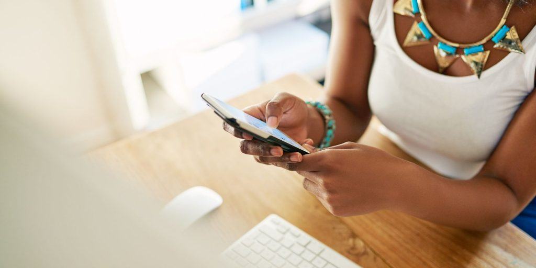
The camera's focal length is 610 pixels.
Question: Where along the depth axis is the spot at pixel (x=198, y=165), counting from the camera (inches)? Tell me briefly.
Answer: From the viewpoint of this photo, the spot at pixel (x=198, y=165) is 36.2 in away.

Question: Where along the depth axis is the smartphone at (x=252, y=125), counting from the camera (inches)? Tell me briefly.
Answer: From the viewpoint of this photo, the smartphone at (x=252, y=125) is 25.1 in away.

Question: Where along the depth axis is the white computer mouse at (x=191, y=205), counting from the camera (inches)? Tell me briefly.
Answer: From the viewpoint of this photo, the white computer mouse at (x=191, y=205) is 32.8 in away.

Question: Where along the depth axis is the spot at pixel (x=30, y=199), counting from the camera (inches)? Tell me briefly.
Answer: From the viewpoint of this photo, the spot at pixel (x=30, y=199) is 17.0 in away.

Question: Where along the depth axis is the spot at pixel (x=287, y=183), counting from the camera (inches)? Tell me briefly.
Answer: From the viewpoint of this photo, the spot at pixel (x=287, y=183) is 34.9 in away.

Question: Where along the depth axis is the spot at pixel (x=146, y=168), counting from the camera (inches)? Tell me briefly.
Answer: From the viewpoint of this photo, the spot at pixel (x=146, y=168) is 36.0 in away.

